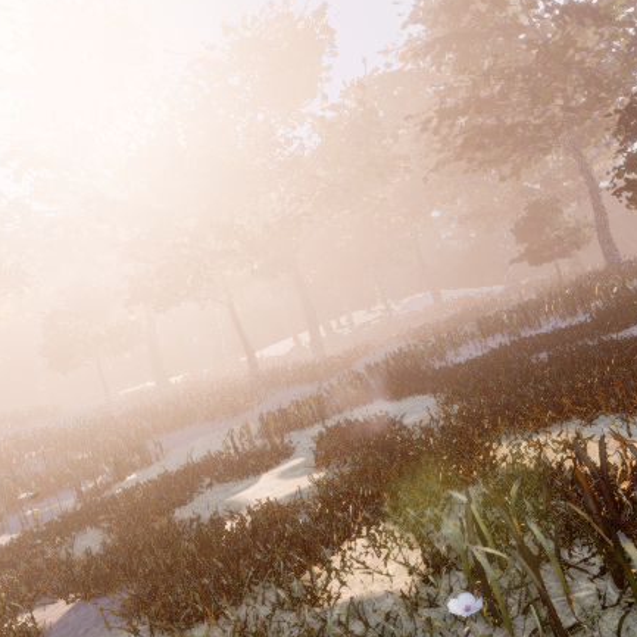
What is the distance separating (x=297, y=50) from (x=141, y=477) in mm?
47068

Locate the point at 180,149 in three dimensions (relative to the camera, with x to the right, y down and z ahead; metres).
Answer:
(-13.60, -16.42, 45.72)

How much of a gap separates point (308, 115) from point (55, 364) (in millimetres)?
37178

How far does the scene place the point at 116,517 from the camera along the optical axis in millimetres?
12617

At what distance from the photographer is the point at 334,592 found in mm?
5613

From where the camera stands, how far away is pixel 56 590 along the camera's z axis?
9.20 m

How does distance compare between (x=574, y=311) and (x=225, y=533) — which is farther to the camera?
(x=574, y=311)

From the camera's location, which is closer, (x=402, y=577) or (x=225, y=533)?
(x=402, y=577)

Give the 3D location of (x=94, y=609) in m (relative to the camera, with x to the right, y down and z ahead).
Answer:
(-3.76, 4.89, 7.52)

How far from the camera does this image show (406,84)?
57020 mm

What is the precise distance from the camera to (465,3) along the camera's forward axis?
106 feet

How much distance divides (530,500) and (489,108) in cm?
3193

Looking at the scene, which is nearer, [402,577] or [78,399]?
[402,577]

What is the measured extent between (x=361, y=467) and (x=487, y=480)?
302 cm

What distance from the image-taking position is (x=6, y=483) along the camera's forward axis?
23889 millimetres

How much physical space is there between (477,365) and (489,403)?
588cm

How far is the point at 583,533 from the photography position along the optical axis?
4.78 meters

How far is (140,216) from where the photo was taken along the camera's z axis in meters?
40.3

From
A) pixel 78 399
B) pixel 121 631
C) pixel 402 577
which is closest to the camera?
pixel 402 577

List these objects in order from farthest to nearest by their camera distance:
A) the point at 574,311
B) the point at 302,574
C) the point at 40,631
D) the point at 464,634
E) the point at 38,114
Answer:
the point at 38,114 > the point at 574,311 > the point at 40,631 > the point at 302,574 > the point at 464,634

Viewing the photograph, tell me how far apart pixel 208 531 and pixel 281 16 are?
5165 cm

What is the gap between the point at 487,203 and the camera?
60313 mm

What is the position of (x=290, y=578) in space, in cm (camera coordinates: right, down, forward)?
(-40, 359, 635)
